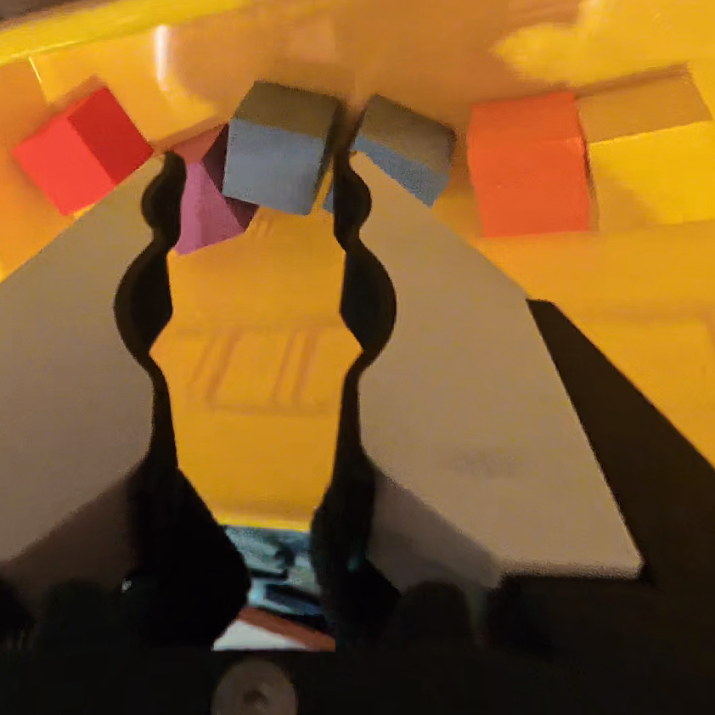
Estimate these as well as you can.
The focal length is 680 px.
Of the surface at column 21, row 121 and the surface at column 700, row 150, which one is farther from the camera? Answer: The surface at column 21, row 121.
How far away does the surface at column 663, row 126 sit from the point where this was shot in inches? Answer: Approx. 6.0 in.
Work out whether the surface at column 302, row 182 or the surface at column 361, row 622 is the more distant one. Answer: The surface at column 302, row 182.
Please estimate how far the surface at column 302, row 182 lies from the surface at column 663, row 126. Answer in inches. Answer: Approx. 3.2 in.
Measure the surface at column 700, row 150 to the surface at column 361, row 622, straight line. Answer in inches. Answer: Approx. 4.8 in.
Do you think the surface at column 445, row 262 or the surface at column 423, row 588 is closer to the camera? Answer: The surface at column 423, row 588.
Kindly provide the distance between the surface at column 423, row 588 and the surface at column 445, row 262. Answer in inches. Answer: Approx. 2.0 in.
